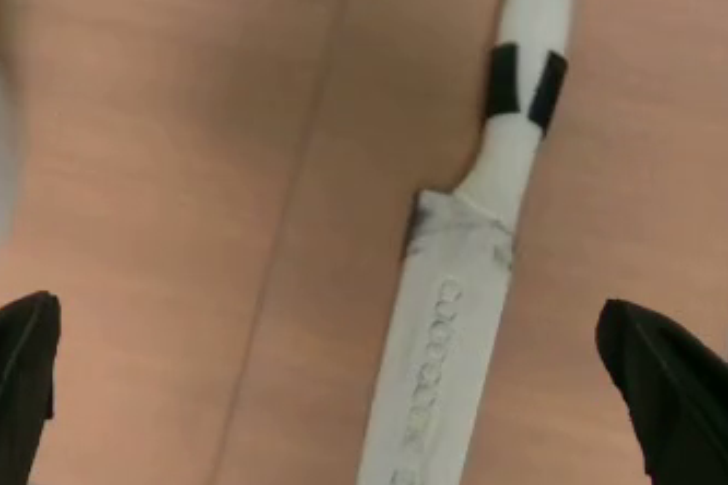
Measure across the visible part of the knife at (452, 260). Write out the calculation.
Real span ≈ 4.6 cm
Endpoints: (406, 249), (512, 275)
Span in the image = √((512 - 406)² + (275 - 249)²) = 109 px
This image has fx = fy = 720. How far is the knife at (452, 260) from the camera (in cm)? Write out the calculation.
Distance from the camera = focal length × real span / span in the image = 720 × 4.6 / 109 = 30.4 cm
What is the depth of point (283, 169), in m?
0.32
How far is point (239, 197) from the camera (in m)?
0.32
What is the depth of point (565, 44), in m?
0.32
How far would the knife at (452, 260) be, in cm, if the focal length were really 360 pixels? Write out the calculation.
Distance from the camera = focal length × real span / span in the image = 360 × 4.6 / 109 = 15.2 cm
